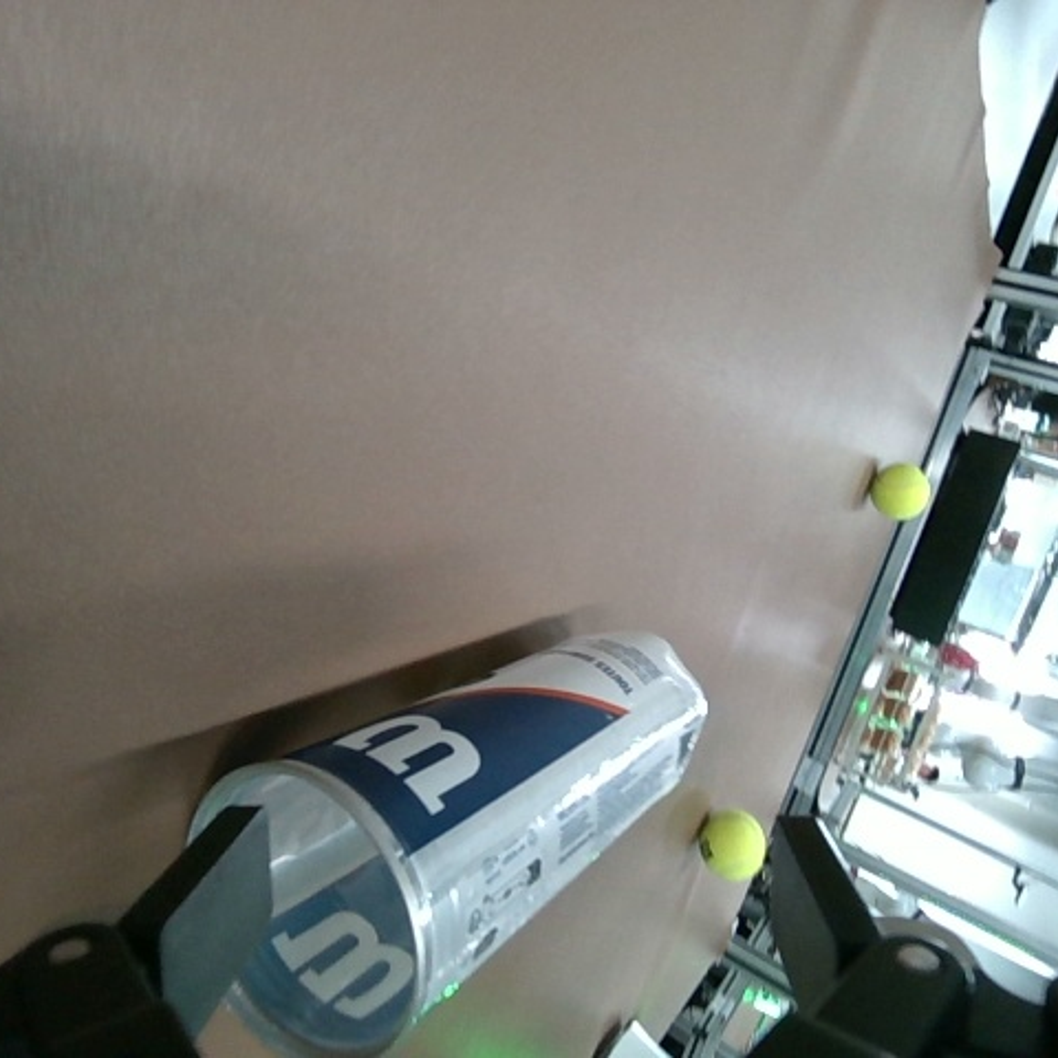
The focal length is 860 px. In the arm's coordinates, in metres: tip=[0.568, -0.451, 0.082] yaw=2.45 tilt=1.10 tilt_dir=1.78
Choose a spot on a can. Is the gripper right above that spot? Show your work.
Can: at (428, 827)
Spot straight below the gripper: (218, 679)
Gap right in the image ≈ 0.006 m
Gap up in the image ≈ -0.023 m
Image right, in the arm's axes = (cos(yaw), sin(yaw)) = (cos(2.45), sin(2.45)) = (-0.770, 0.638)
Image up, in the arm's axes = (-sin(yaw), cos(yaw)) = (-0.638, -0.770)
Move = gap right × image right + gap up × image up = 0.006 × (-0.770, 0.638) + (-0.023) × (-0.638, -0.770) = (0.010, 0.022) m
Goal = tip + move = (0.568, -0.451) + (0.010, 0.022) = (0.578, -0.429) m
Length of the move = √(0.010² + 0.022²) = 0.024 m
Lined up (within 0.02 m)? 0.024 ≥ 0.02, so no
